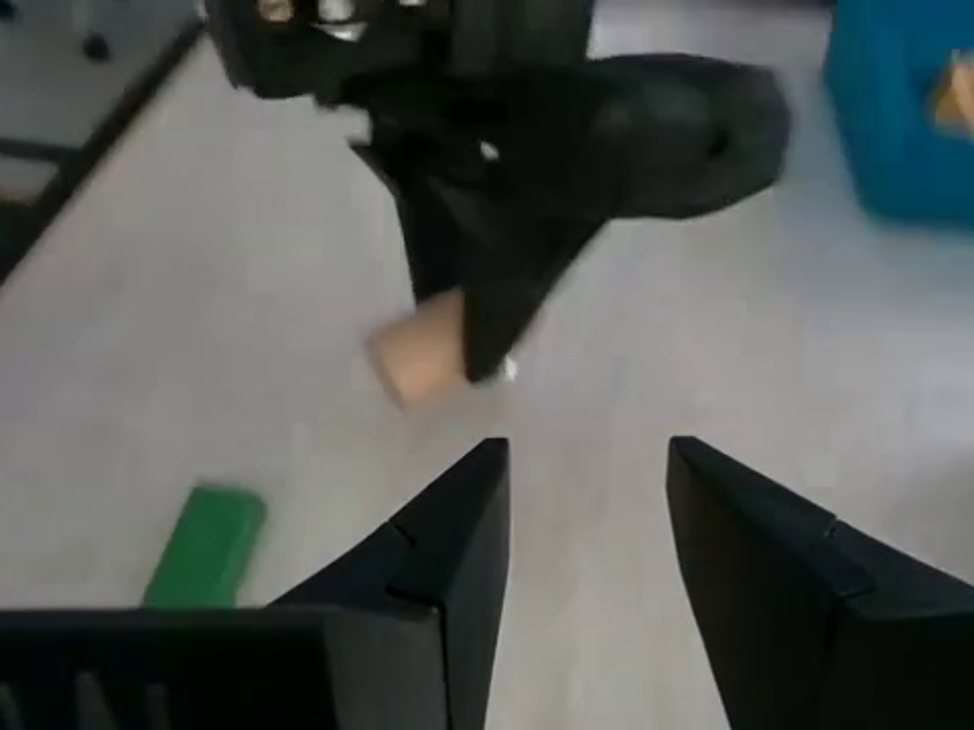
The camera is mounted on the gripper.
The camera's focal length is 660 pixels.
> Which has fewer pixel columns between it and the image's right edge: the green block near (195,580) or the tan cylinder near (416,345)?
the tan cylinder
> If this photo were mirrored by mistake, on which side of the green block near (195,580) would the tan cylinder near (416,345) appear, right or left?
left
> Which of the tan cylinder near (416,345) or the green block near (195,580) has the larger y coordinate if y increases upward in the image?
the tan cylinder
